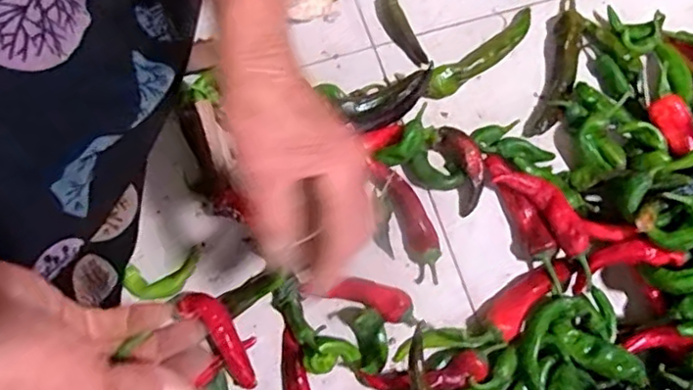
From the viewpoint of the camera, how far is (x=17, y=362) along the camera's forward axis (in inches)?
8.90

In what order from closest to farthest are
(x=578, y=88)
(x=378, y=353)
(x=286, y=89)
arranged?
1. (x=286, y=89)
2. (x=378, y=353)
3. (x=578, y=88)

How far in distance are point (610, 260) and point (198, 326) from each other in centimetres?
35.7

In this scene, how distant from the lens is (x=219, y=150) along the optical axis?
0.546 metres

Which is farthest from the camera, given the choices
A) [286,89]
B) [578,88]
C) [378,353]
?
[578,88]

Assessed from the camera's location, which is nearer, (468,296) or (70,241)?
(70,241)

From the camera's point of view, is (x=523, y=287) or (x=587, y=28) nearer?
(x=523, y=287)

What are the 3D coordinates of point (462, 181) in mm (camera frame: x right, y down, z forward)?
(108, -13, 529)

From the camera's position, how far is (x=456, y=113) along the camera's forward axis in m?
0.562

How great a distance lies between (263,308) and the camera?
1.686 feet

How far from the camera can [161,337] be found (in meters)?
0.315

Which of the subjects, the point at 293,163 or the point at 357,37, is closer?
the point at 293,163

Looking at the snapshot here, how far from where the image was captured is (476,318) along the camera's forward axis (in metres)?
0.515

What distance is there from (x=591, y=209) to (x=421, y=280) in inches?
6.47

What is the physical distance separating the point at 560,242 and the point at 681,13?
0.304 m

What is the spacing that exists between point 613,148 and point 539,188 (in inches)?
3.65

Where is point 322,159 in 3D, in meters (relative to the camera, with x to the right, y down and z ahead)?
(-0.011, -0.019, 0.309)

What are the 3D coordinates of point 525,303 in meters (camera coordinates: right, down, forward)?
(0.153, 0.091, 0.489)

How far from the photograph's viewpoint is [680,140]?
20.45 inches

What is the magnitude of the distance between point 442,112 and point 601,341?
249 millimetres

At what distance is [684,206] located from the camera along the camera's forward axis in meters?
0.461

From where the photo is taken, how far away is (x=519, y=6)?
0.599 m

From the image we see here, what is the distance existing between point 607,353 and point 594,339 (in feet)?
0.047
